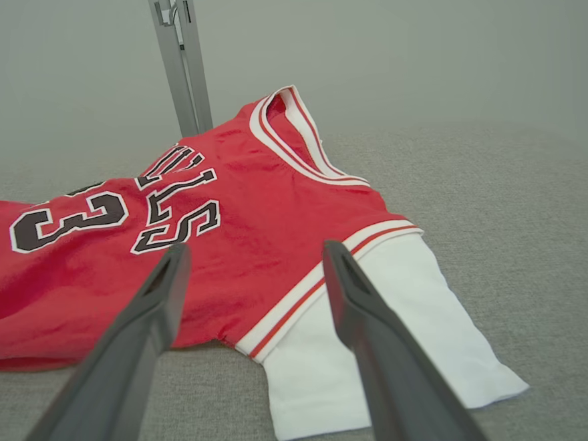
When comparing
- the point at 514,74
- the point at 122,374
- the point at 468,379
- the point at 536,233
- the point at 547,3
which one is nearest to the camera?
the point at 122,374

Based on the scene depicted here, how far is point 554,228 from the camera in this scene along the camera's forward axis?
0.286 metres

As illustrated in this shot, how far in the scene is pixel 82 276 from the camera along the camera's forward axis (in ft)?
0.668

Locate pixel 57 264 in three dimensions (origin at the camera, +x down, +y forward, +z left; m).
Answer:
(0.030, 0.199, 0.159)

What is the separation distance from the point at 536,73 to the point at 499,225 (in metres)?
0.607

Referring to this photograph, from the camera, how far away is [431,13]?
62.4 centimetres

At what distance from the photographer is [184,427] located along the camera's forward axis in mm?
162

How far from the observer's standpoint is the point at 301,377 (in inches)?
7.09

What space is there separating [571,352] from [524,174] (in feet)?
0.653

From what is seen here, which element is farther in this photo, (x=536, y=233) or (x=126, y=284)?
(x=536, y=233)

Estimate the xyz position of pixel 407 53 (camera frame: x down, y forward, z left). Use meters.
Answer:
(-0.318, 0.664, -0.214)

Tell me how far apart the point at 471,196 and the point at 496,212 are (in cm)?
2.6

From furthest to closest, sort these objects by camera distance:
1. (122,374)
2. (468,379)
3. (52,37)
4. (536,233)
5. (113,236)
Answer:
(52,37), (536,233), (113,236), (468,379), (122,374)

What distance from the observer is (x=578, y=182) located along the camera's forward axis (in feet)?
1.123

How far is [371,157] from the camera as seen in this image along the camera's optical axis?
37.3 cm

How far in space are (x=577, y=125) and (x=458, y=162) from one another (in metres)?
0.639

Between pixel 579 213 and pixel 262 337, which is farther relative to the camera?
pixel 579 213

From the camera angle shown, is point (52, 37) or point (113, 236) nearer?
point (113, 236)

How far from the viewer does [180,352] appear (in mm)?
189

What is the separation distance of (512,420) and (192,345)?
17.0 centimetres

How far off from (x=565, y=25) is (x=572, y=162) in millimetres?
467

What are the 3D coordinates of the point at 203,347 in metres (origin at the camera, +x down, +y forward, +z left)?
(0.077, 0.193, 0.055)

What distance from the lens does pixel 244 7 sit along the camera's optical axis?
1.912 feet
